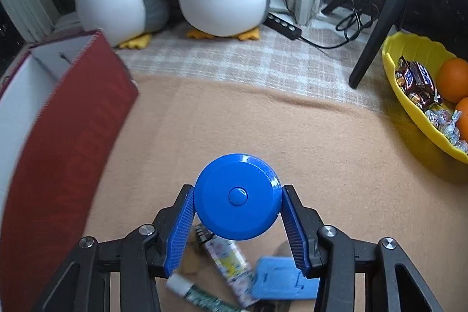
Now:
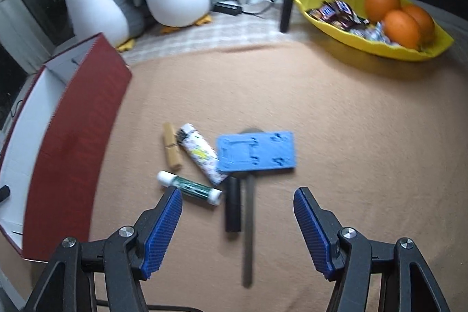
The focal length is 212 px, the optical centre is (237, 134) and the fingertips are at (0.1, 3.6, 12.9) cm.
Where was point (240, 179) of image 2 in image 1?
[275, 305]
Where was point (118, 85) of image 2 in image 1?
[117, 109]
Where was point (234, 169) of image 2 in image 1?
[272, 297]
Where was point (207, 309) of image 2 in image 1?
out of view
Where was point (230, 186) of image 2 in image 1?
[260, 309]
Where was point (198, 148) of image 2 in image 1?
[225, 257]
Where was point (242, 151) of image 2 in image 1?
[287, 279]
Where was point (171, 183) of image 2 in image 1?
[184, 296]
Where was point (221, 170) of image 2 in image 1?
[257, 296]
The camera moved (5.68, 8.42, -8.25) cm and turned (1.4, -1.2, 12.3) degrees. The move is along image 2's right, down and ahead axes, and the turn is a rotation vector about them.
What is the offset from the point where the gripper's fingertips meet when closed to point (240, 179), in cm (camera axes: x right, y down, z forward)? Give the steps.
Match in image 1: (275, 305)
Lens distortion: too large to triangulate
Estimated depth: about 20.3 cm
Right of the camera = (x - centre x) * depth / focal length = (240 - 237) * 20.3 / 212 = 0.3 cm
Down from the camera = (y - centre y) * depth / focal length = (179 - 134) * 20.3 / 212 = 4.3 cm
Offset = (right, down, depth) - fingertips = (0.3, 4.3, 20.3) - (0.1, 3.6, 12.9) = (0.2, 0.7, 7.4) cm
Between the fingers? no
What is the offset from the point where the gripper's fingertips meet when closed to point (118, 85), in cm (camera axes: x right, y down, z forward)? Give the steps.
Match in image 1: (117, 109)
Lens distortion: too large to triangulate
Estimated depth: about 28.6 cm
Right of the camera: about -18.4 cm
Down from the camera: about -7.6 cm
Offset = (right, down, depth) - fingertips = (-18.4, -7.6, 28.6) - (0.1, 3.6, 12.9) = (-18.5, -11.2, 15.7) cm
Between the fingers? no
